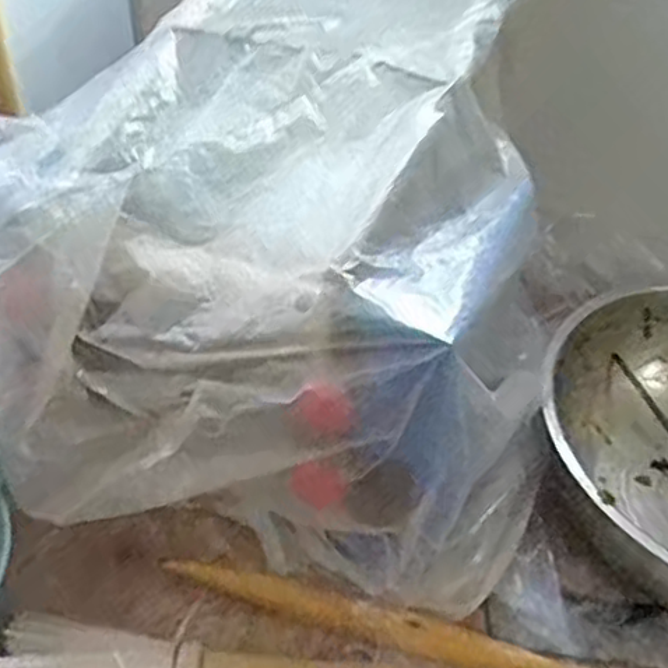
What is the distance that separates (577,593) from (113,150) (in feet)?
1.47

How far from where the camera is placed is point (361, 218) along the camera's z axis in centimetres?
48.1

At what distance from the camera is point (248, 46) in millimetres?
573

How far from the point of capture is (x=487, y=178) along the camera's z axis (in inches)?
21.13

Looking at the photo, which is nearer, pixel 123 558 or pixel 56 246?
pixel 56 246

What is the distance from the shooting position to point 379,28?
0.57m

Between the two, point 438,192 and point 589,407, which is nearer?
point 438,192

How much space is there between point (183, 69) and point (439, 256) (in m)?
0.23

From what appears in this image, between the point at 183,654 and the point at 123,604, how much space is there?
0.10 meters

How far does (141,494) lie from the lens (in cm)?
52.6

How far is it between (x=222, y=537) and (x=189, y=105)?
1.047 feet

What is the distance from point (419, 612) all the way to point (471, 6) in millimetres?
417

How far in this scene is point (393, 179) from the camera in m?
0.49

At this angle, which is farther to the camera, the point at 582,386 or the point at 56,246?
the point at 582,386

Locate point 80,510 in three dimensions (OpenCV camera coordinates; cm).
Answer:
(-16.0, 11.1, 53.5)

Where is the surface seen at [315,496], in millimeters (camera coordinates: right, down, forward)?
(-13, 108, 563)

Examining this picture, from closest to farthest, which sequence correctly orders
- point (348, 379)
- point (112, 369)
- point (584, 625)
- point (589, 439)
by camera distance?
point (348, 379), point (112, 369), point (584, 625), point (589, 439)

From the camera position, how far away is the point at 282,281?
48.6 centimetres

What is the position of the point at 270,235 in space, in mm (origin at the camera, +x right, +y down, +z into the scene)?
(-39, -61, 509)

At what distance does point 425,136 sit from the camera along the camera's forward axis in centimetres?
49.8

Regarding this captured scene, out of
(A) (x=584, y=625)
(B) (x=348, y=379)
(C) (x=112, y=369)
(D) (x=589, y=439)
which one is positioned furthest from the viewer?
(D) (x=589, y=439)

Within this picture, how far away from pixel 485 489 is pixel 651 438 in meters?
0.22

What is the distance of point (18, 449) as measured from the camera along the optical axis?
0.52 m
